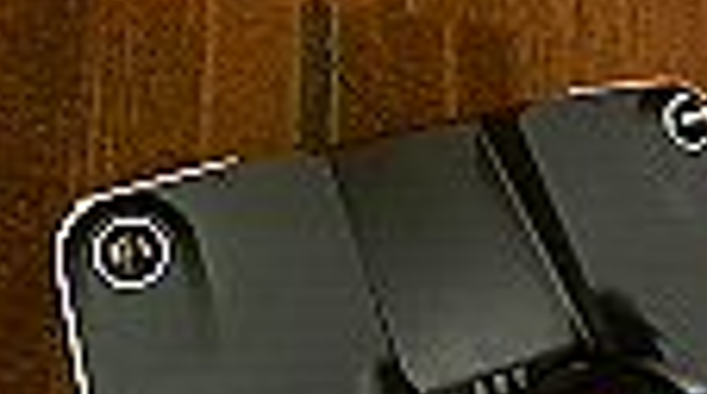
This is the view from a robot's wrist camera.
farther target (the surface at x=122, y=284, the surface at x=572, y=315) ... The surface at x=572, y=315.
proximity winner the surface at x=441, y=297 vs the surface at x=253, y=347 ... The surface at x=253, y=347.
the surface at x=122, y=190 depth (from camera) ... 42.4 cm.
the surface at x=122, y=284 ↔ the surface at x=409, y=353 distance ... 23.4 cm.
